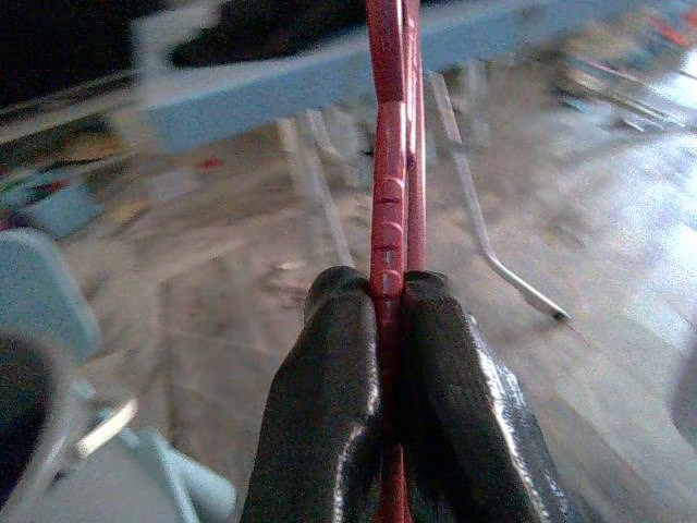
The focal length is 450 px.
Which lies at a shorter distance from the camera: the spot at pixel (521, 365) or the spot at pixel (415, 78)?
The spot at pixel (415, 78)
which one closer to camera, the spot at pixel (569, 307) or the spot at pixel (584, 386)?
The spot at pixel (584, 386)
What's the z-distance of the spot at pixel (202, 108) from the camera (centimeters)? Round it. Don't use digits.
Forty centimetres
